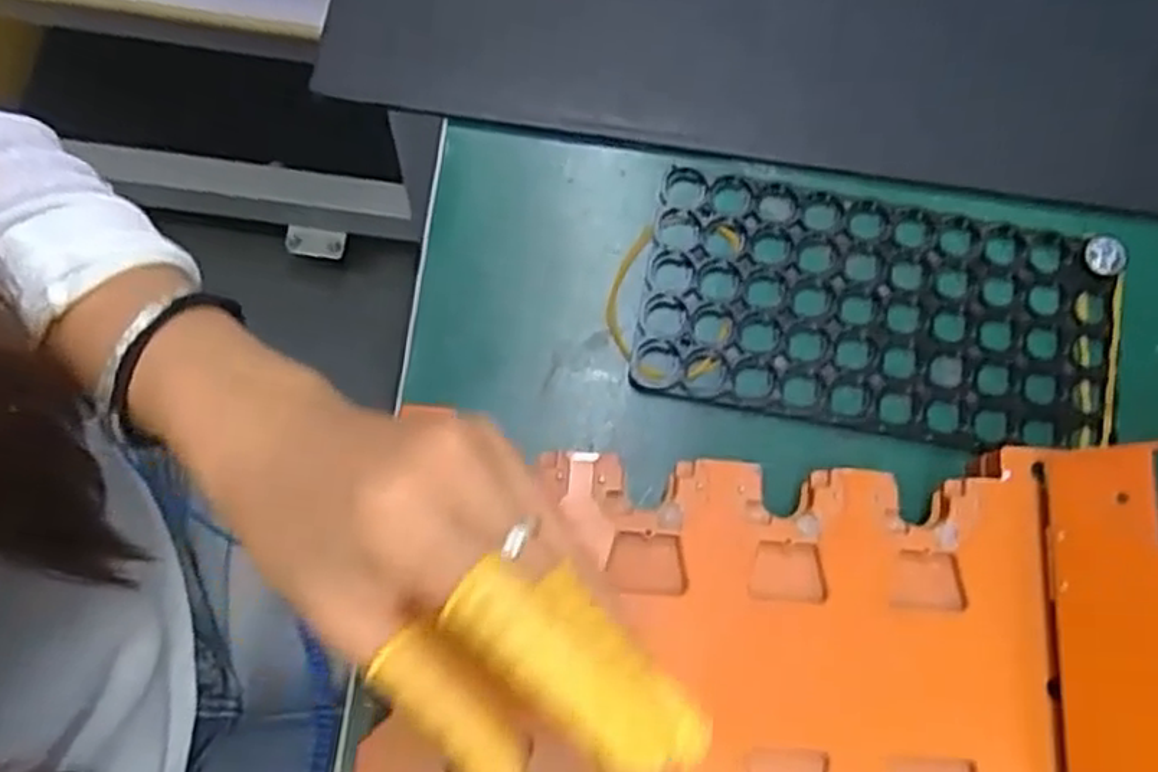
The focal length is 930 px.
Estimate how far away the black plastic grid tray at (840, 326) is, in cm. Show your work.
Edge pixels: (641, 276), (1116, 360)
True span ≈ 19.9 cm
Span in pixels = √((1116 - 641)² + (360 - 276)²) = 482 px
Depth = focal length · true span / span in pixels = 930 · 19.9 / 482 = 38.4 cm
